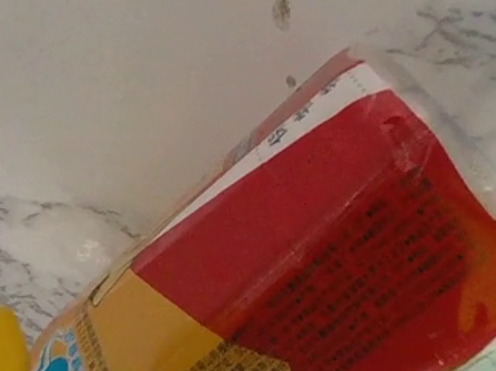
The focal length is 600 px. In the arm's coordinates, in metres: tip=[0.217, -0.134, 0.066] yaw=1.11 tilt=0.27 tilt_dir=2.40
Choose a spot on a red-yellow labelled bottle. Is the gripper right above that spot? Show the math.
Red-yellow labelled bottle: at (292, 311)
Where the gripper would land: (326, 342)
Offset right in the image ≈ -0.005 m
Offset up in the image ≈ 0.006 m
Image right, in the arm's axes = (cos(yaw), sin(yaw)) = (cos(1.11), sin(1.11)) = (0.445, 0.896)
Image up, in the arm's axes = (-sin(yaw), cos(yaw)) = (-0.896, 0.445)
Move = offset right × image right + offset up × image up = -0.005 × (0.445, 0.896) + 0.006 × (-0.896, 0.445) = (-0.008, -0.002) m
Target = tip + move = (0.217, -0.134) + (-0.008, -0.002) = (0.209, -0.136) m
Distance to move = √((-0.008)² + (-0.002)²) = 0.008 m
Lined up (within 0.02 m)? 0.008 < 0.02, so yes
